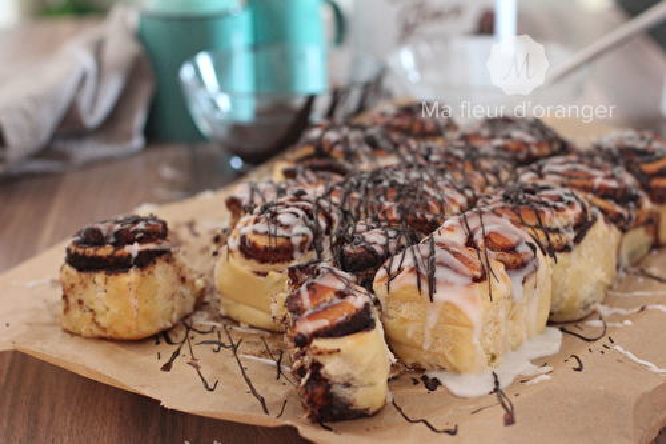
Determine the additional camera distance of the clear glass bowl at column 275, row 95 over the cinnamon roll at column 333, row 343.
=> About 263 millimeters further away.
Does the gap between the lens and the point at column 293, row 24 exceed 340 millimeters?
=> yes
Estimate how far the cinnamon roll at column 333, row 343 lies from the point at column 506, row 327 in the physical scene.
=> 89 millimeters or so.
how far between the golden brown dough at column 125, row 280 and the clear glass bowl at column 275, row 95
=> Approximately 237 millimeters.
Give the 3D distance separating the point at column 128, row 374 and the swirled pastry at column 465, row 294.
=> Straight line: 155 millimeters.
